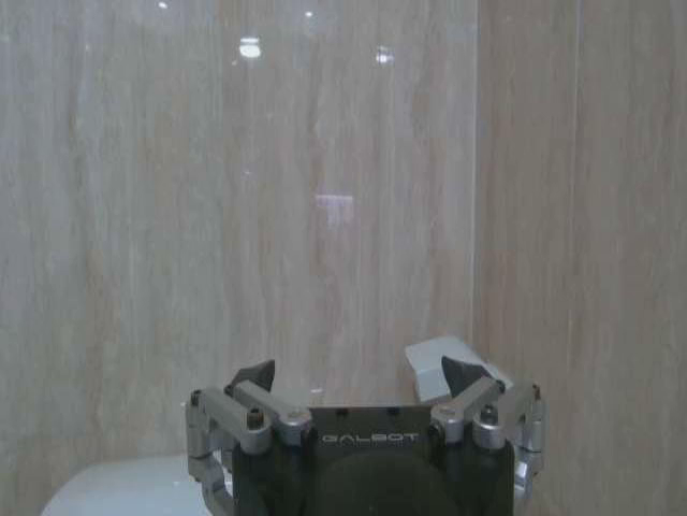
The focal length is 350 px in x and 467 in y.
> I'd like the distance from the camera to the point at [582, 223].
A. 162.4 cm
B. 39.9 cm
C. 19.8 cm
D. 80.5 cm
B. 39.9 cm
> Which is at less depth: the point at [350, 89] or the point at [592, 36]?
A. the point at [350, 89]
B. the point at [592, 36]
B. the point at [592, 36]
> At what distance from the camera does the point at [515, 188] appear?
A. 52.7 cm
B. 14.9 cm
C. 99.2 cm
D. 28.0 cm
A. 52.7 cm
> how far is the point at [501, 244] from the point at [503, 246] in real life
In centimetres, please.
0.8 cm
> Please report the distance between the lens and the point at [291, 272].
A. 221.0 cm
B. 117.0 cm
C. 417.5 cm
D. 61.9 cm
D. 61.9 cm
> Need depth of the point at [503, 246] from the camera.
A. 25.8 cm
B. 37.8 cm
C. 55.6 cm
D. 17.5 cm
C. 55.6 cm
> How far is the point at [350, 89] located from the point at [515, 188]?
A. 66.1 cm
B. 30.6 cm
B. 30.6 cm
